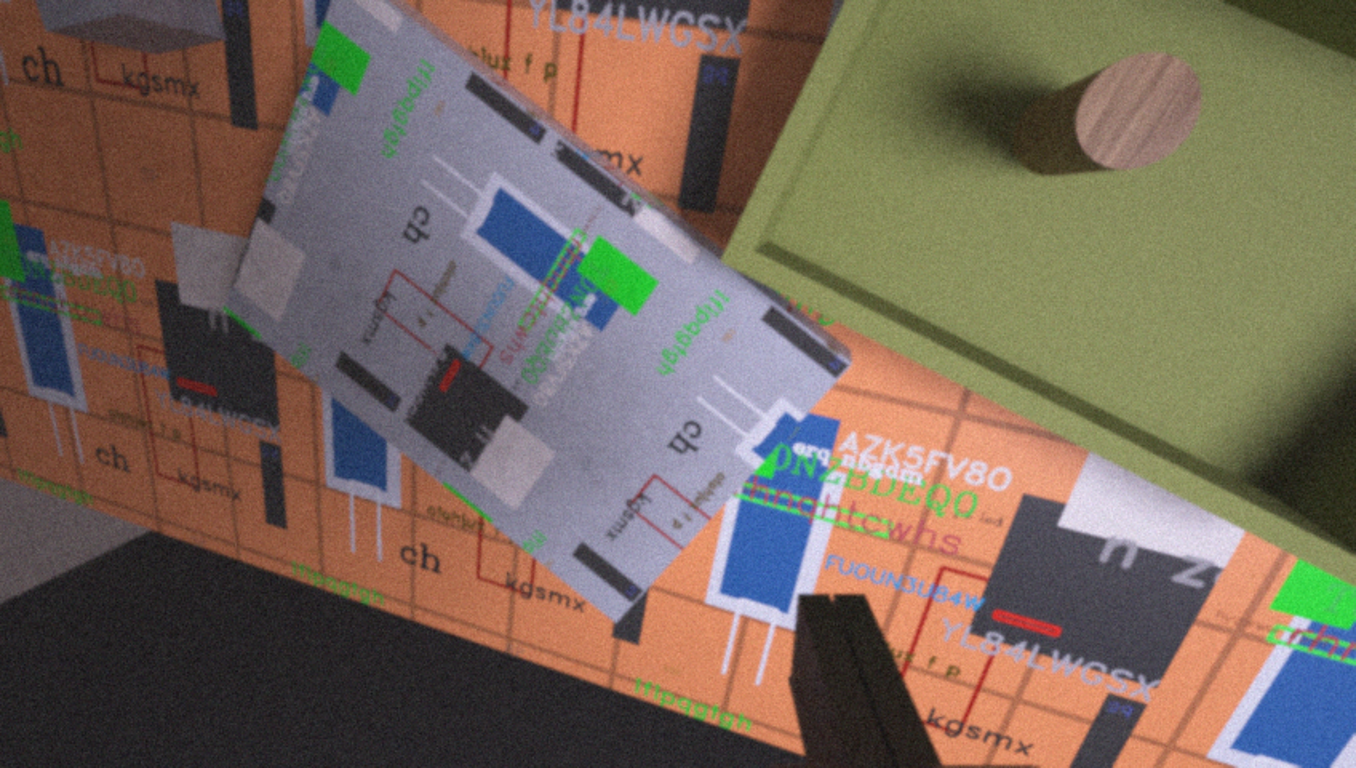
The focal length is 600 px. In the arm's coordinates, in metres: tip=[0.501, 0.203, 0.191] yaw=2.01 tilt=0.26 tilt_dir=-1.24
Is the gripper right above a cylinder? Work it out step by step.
Cylinder: at (1112, 119)
Where the gripper would land: (832, 425)
Offset right in the picture ≈ 0.050 m
Offset up in the picture ≈ 0.096 m
Picture right, in the arm's axes = (cos(yaw), sin(yaw)) = (cos(2.01), sin(2.01)) = (-0.425, 0.905)
Picture up, in the arm's axes = (-sin(yaw), cos(yaw)) = (-0.905, -0.425)
Move = offset right · picture right + offset up · picture up = 0.050 · (-0.425, 0.905) + 0.096 · (-0.905, -0.425) = (-0.108, 0.004) m
Target = tip + move = (0.501, 0.203) + (-0.108, 0.004) = (0.393, 0.207) m
Length of the move = √((-0.108)² + 0.004²) = 0.108 m
Lined up (within 0.02 m)? 0.108 ≥ 0.02, so no
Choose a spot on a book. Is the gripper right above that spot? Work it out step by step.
Book: at (517, 308)
Where the gripper would land: (832, 425)
Offset right in the picture ≈ -0.113 m
Offset up in the picture ≈ 0.041 m
Picture right, in the arm's axes = (cos(yaw), sin(yaw)) = (cos(2.01), sin(2.01)) = (-0.425, 0.905)
Picture up, in the arm's axes = (-sin(yaw), cos(yaw)) = (-0.905, -0.425)
Move = offset right · picture right + offset up · picture up = -0.113 · (-0.425, 0.905) + 0.041 · (-0.905, -0.425) = (0.011, -0.120) m
Target = tip + move = (0.501, 0.203) + (0.011, -0.120) = (0.512, 0.083) m
Length of the move = √(0.011² + (-0.120)²) = 0.121 m
Lined up (within 0.02 m)? 0.121 ≥ 0.02, so no
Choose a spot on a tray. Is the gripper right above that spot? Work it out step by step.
Tray: at (1105, 264)
Where the gripper would land: (832, 425)
Offset right in the picture ≈ 0.075 m
Offset up in the picture ≈ 0.061 m
Picture right, in the arm's axes = (cos(yaw), sin(yaw)) = (cos(2.01), sin(2.01)) = (-0.425, 0.905)
Picture up, in the arm's axes = (-sin(yaw), cos(yaw)) = (-0.905, -0.425)
Move = offset right · picture right + offset up · picture up = 0.075 · (-0.425, 0.905) + 0.061 · (-0.905, -0.425) = (-0.087, 0.042) m
Target = tip + move = (0.501, 0.203) + (-0.087, 0.042) = (0.414, 0.245) m
Length of the move = √((-0.087)² + 0.042²) = 0.097 m
Lined up (within 0.02 m)? 0.097 ≥ 0.02, so no
